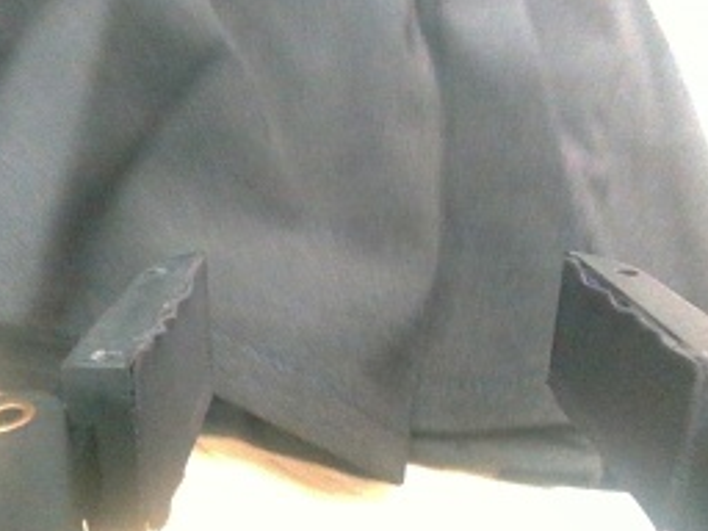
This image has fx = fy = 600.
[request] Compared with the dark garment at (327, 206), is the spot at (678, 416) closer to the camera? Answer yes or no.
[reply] Yes.
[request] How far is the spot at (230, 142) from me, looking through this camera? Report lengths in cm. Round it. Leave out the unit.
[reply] 18
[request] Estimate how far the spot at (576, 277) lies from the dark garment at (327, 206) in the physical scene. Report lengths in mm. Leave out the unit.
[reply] 102
